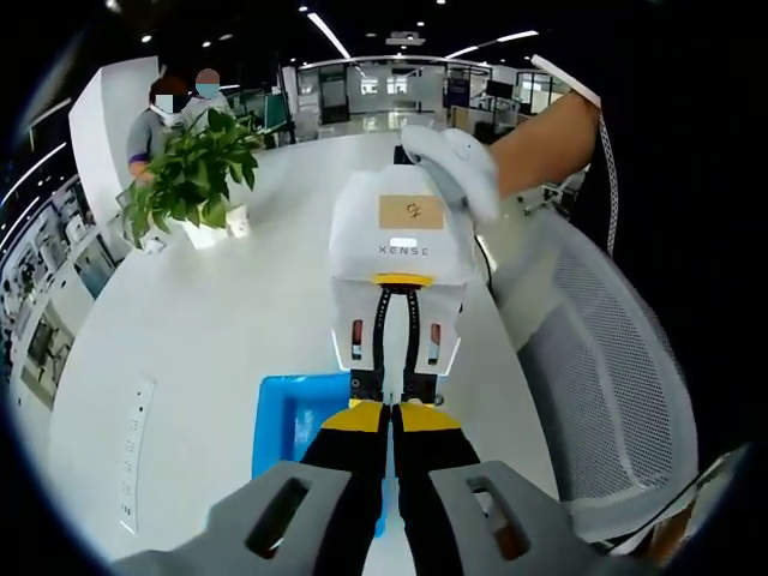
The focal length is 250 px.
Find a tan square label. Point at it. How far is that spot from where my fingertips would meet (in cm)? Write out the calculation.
Where the fingertips would meet: at (395, 408), depth ≈ 11.6 cm
Tan square label: at (420, 213), depth ≈ 9.8 cm
Ahead = object depth − fingertip depth = 9.8 − 11.6 = -1.8 cm
Right of the fingertips ≈ 1.0 cm
Down from the fingertips ≈ -8.9 cm
Total distance = √(ahead² + right² + down²) = √((-1.8)² + 1.0² + (-8.9)²) = 9.1 cm
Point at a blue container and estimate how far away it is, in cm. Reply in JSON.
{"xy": [294, 402], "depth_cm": 26.7}
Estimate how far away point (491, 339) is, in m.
0.327
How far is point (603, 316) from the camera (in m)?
0.224
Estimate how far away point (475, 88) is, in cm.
361.5
